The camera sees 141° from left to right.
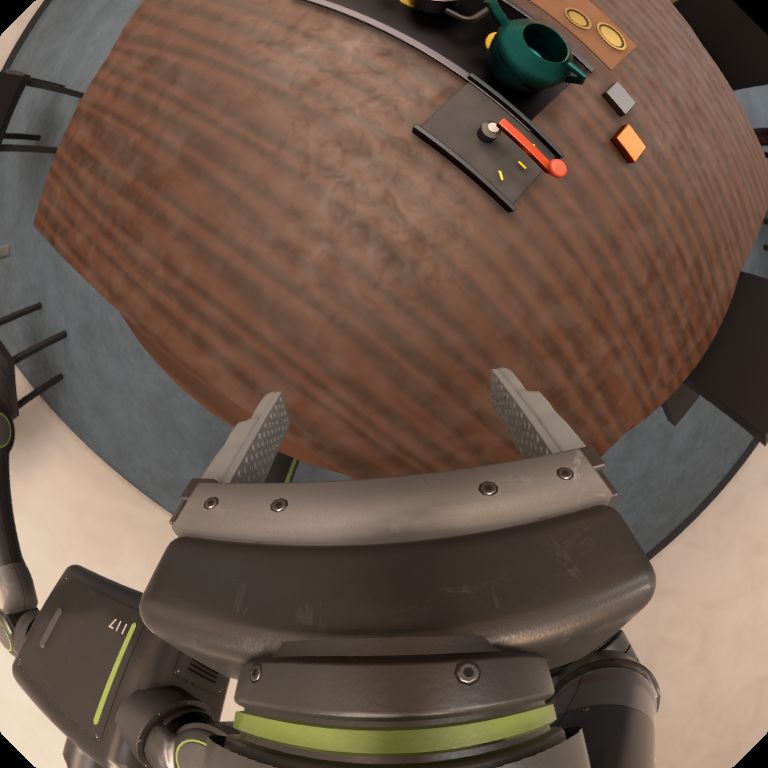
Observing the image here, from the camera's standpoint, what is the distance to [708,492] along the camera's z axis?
180.1 cm

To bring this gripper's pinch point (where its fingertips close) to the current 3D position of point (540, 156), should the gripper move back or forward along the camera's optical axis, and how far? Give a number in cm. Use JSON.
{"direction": "forward", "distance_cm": 10.1}

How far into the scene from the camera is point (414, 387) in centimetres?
47.0

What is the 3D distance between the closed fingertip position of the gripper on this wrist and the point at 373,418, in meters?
0.334

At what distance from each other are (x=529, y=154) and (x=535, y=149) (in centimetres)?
1.0

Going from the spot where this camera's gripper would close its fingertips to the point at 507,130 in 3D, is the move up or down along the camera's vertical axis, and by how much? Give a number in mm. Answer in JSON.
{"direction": "up", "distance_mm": 296}

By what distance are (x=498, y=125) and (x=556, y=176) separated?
8.9 centimetres

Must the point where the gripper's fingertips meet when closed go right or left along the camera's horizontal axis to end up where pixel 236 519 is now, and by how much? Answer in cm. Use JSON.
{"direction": "left", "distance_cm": 3.8}

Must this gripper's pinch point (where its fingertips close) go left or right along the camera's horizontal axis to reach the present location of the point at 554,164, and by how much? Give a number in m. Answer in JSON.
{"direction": "right", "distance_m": 0.191}

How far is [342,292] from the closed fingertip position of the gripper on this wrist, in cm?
28.5

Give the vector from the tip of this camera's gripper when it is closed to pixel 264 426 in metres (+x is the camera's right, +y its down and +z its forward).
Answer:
(-0.056, 0.013, -0.029)

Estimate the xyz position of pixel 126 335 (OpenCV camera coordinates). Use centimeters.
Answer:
(-132.1, -24.9, 120.9)

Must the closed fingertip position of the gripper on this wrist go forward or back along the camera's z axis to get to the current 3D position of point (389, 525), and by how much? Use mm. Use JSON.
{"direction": "back", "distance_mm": 102}

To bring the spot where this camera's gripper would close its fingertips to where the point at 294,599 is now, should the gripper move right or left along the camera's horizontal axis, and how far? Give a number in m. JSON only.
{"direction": "left", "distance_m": 0.018}

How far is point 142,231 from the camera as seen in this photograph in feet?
1.167

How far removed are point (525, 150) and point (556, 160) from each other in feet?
0.127

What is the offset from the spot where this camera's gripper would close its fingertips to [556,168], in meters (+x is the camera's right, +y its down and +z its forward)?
(0.194, -0.251, 0.093)

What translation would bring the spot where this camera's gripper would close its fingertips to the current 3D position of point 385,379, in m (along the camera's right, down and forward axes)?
(0.001, -0.013, 0.301)

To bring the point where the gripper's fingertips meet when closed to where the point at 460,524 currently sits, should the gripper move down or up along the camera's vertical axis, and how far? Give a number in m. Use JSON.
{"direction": "down", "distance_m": 0.023}

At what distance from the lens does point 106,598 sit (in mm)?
226
